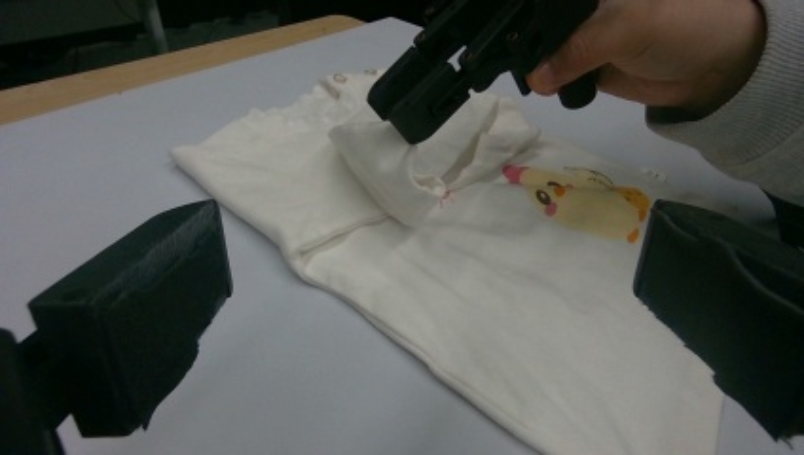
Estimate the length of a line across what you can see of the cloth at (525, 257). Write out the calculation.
True size: about 35.3 cm
Opposite edges: (307, 95), (721, 403)
Size in pixels = sqrt((721 - 307)^2 + (403 - 95)^2) = 516 px
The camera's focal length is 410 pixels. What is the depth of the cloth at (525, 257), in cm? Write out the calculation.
Depth = focal length * true size / size in pixels = 410 * 35.3 / 516 = 28.0 cm
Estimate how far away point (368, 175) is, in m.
0.237
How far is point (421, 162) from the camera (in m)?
0.301
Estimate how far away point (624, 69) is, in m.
0.231
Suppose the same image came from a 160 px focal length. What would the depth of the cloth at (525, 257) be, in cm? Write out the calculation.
Depth = focal length * true size / size in pixels = 160 * 35.3 / 516 = 10.9 cm
